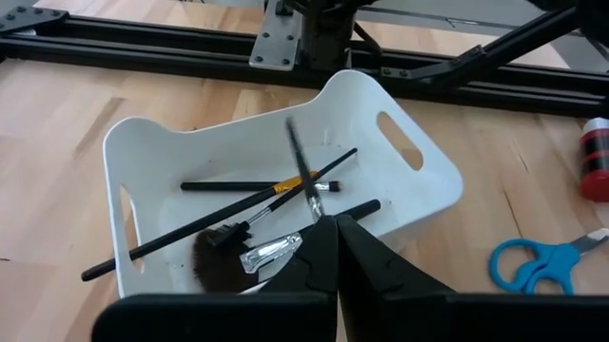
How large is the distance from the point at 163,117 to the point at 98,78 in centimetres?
10.4

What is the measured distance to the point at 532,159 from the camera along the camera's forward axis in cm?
31.9

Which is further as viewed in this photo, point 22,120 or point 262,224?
point 22,120

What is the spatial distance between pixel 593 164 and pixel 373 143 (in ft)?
0.717

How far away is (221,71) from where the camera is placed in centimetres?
35.2

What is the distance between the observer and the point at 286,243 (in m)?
0.226

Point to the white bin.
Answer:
[409, 162]

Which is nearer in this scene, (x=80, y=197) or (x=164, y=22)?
(x=80, y=197)

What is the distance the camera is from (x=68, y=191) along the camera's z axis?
0.828ft

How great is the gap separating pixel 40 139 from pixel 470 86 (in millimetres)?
451

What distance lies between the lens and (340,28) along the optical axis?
1.025 ft

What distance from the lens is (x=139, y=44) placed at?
0.381 metres

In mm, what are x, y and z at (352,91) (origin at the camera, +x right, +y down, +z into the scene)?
(38, -68, 255)

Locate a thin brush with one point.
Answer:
[304,175]

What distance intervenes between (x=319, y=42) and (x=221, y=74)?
0.118 m

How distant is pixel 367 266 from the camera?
69 millimetres

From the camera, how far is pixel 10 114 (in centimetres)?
29.9

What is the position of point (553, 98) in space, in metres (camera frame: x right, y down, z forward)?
(0.291, -0.089, 0.360)

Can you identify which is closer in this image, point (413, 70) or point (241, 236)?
point (241, 236)
